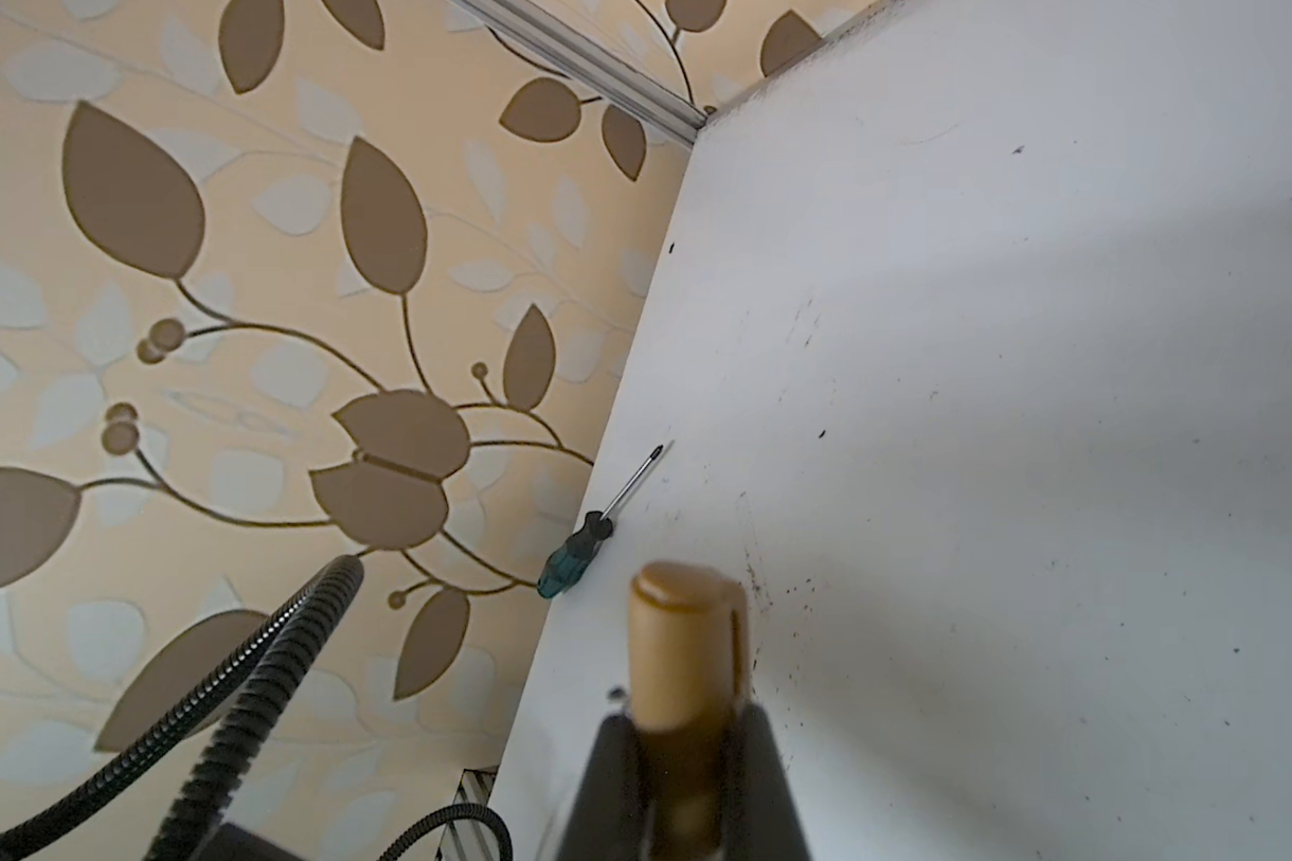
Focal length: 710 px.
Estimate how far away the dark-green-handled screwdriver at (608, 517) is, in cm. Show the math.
True size: about 16.2 cm
Edges: (541, 594), (650, 469)
Apparent size = sqrt((650 - 541)^2 + (594 - 469)^2) = 166 px
Depth = focal length * true size / apparent size = 710 * 16.2 / 166 = 69.3 cm
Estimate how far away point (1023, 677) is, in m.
0.29
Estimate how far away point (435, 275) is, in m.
0.76
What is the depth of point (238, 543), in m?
0.66
